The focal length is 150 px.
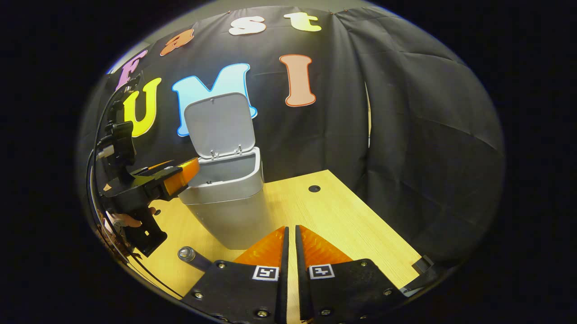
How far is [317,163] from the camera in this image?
746 millimetres

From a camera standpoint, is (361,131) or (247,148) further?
(361,131)

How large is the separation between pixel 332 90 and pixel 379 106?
0.236m

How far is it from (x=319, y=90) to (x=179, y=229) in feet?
3.011

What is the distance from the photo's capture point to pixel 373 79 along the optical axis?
0.450 meters

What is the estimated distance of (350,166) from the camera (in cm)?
74.6

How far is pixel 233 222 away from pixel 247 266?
26.6cm

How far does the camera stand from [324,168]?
30.45 inches

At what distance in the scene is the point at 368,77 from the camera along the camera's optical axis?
462 mm

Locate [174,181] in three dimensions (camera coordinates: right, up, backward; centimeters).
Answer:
(-17.5, -2.7, -16.9)

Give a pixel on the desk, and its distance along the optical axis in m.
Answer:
(342, 216), 0.448 m

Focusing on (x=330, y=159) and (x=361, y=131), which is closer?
(x=361, y=131)

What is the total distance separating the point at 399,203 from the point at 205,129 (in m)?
0.845

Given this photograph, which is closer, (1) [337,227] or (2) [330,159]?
(1) [337,227]

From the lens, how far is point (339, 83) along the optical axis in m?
0.558

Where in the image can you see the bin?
(225, 202)

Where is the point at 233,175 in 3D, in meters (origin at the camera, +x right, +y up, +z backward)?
(-0.179, -0.035, -0.441)

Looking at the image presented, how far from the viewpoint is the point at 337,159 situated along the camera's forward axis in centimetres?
74.3

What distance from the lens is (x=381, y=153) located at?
0.572 m
